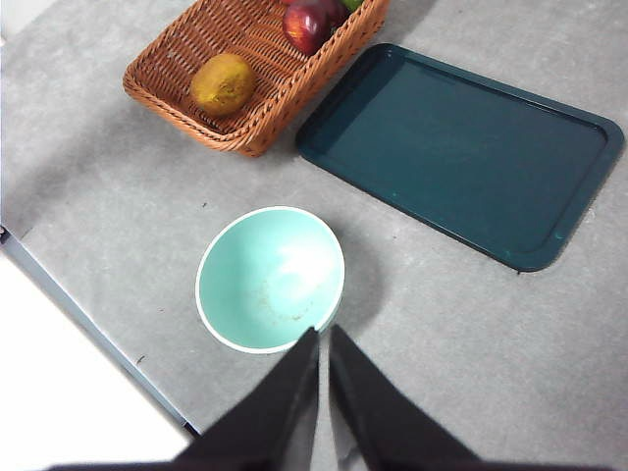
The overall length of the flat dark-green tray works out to twenty-seven centimetres.
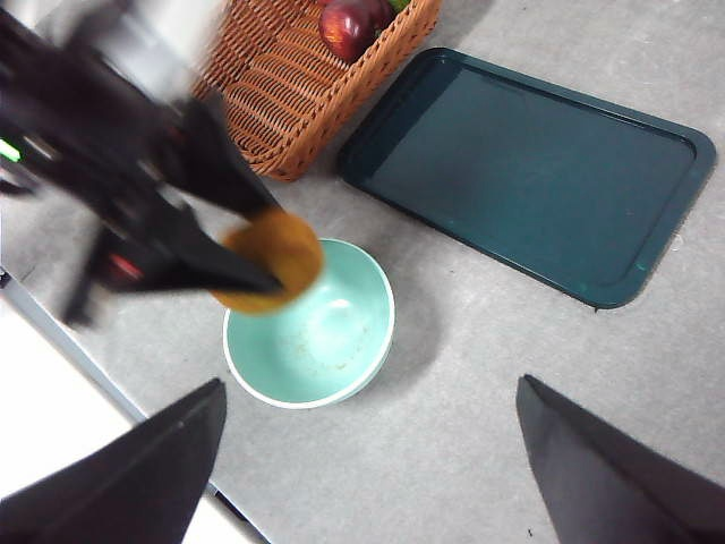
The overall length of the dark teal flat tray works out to twenty-seven centimetres.
